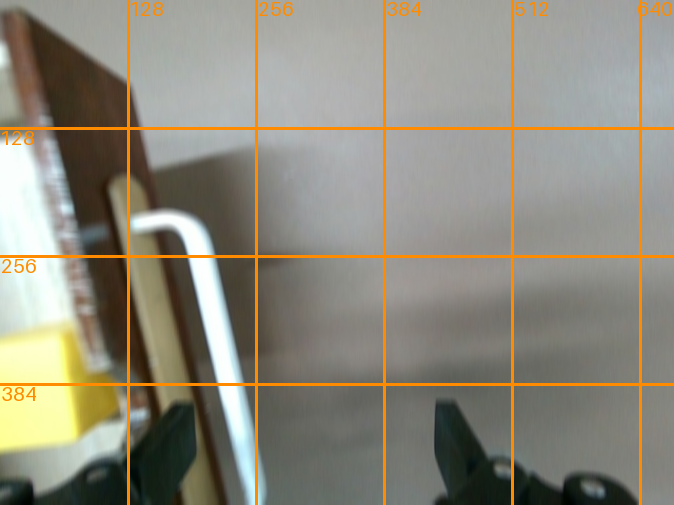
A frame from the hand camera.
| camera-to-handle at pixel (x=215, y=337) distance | 19 cm |
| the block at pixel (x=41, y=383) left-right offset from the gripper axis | 12 cm left |
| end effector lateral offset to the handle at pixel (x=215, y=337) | 5 cm left |
